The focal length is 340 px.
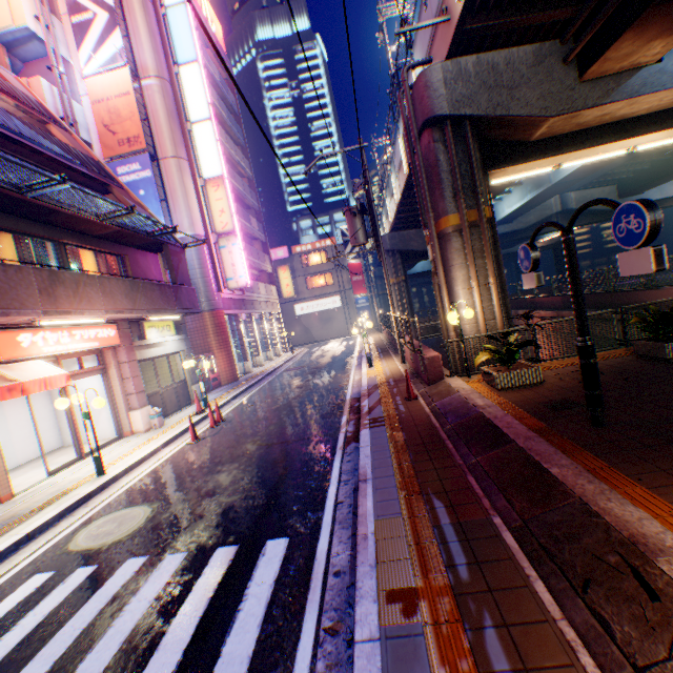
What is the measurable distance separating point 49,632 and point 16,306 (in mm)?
6735

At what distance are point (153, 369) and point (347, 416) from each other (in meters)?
11.1

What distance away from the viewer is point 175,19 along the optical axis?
20344 mm

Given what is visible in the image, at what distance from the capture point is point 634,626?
8.09 feet

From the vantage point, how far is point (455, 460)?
5.64m

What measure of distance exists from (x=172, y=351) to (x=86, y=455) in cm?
537

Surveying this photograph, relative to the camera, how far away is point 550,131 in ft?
34.3

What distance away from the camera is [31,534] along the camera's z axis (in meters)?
6.25

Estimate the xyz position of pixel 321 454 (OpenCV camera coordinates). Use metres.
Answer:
(-0.34, 2.64, 7.52)

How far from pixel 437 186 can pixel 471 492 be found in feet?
30.0

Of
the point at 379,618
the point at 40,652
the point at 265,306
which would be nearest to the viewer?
the point at 379,618

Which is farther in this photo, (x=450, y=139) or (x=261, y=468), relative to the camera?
(x=450, y=139)

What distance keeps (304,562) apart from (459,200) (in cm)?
1004

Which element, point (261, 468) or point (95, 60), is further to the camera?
point (95, 60)

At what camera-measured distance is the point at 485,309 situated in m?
10.7

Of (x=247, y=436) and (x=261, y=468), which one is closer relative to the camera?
(x=261, y=468)

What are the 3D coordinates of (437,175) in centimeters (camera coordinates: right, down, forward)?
(316, -502, 1047)

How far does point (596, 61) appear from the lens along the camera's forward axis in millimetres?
8719

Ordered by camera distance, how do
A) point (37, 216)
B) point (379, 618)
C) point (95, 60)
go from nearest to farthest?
point (379, 618)
point (37, 216)
point (95, 60)

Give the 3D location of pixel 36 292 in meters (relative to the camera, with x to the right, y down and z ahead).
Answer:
(-7.26, -1.05, 8.13)

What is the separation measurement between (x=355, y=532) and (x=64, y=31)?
29.4 m

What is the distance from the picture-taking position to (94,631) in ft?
12.7

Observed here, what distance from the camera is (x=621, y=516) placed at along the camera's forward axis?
3.35 meters
